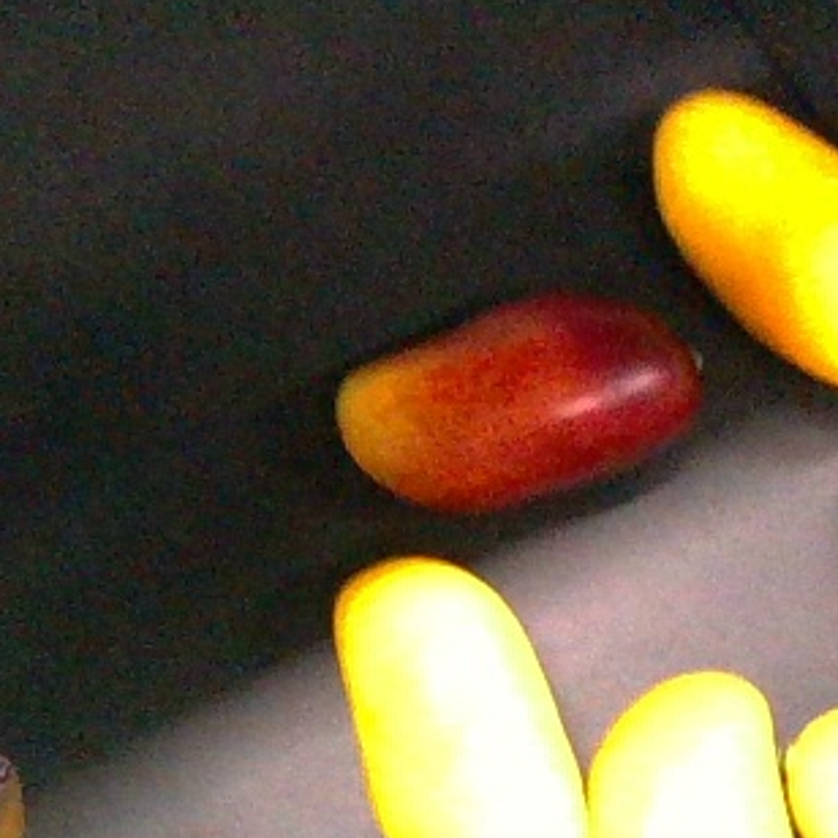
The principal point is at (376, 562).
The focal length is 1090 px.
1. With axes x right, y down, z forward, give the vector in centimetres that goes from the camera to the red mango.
(4.6, -5.3, 35.1)
